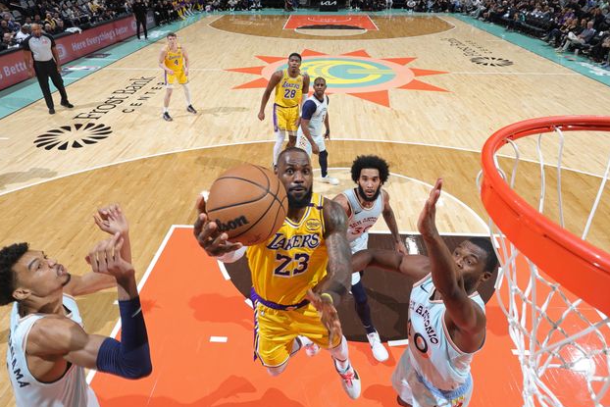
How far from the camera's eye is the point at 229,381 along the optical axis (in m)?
3.72

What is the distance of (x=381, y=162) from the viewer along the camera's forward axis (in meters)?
4.00

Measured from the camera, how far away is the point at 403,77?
42.5 ft

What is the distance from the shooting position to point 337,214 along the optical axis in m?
2.93

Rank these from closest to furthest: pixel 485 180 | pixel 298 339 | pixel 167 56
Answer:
pixel 485 180 → pixel 298 339 → pixel 167 56

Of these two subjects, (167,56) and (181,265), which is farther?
(167,56)

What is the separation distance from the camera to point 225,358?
12.9 feet

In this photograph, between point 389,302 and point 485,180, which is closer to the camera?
point 485,180

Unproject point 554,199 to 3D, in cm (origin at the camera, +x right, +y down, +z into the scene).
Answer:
(359, -6, 656)

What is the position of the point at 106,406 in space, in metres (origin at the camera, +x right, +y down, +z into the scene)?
(-1.54, 1.57, 3.47)

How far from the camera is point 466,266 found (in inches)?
94.1

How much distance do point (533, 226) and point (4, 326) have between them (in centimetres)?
469

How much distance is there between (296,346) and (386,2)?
28.5 meters

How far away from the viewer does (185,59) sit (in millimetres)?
9393

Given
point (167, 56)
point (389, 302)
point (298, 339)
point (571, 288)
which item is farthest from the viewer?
point (167, 56)

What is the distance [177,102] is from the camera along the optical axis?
10689 millimetres

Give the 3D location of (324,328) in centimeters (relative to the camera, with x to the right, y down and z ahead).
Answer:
(13, 86, 313)

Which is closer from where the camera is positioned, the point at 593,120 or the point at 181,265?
the point at 593,120

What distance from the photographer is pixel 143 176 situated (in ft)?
23.8

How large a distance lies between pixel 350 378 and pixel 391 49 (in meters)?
15.1

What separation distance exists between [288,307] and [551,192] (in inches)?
208

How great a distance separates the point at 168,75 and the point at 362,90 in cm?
488

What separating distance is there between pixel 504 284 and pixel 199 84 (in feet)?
32.2
